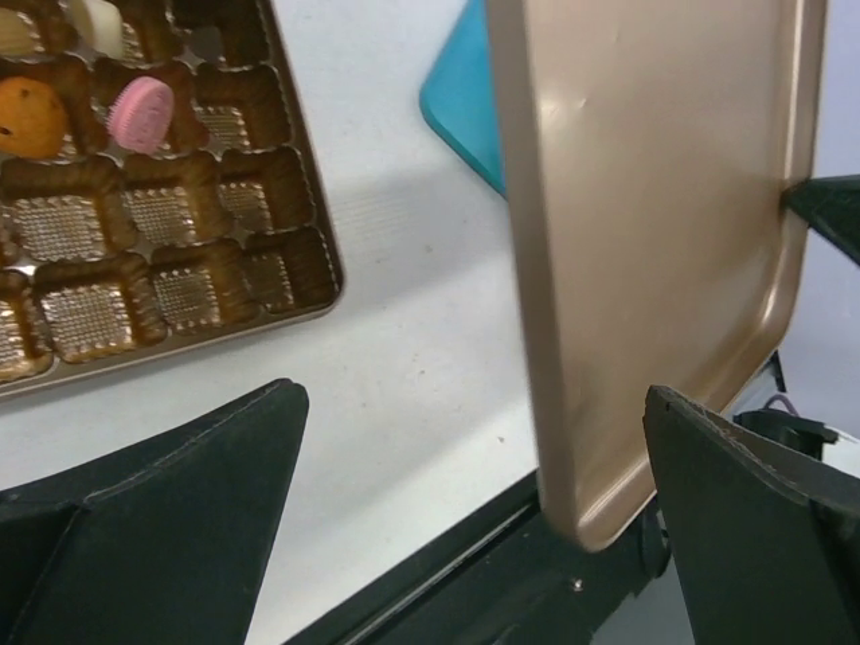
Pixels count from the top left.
- In a left-right mirrored copy of this photo, which side shows the pink cookie located at (x=140, y=120), left or right? Answer in JSON.
- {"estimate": "right"}
- Measuring the gap starting at the pink cookie located at (x=140, y=120) and ending at the gripper, which direction would the ruler point, from the camera's view, right or left? Answer in JSON.
- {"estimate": "right"}
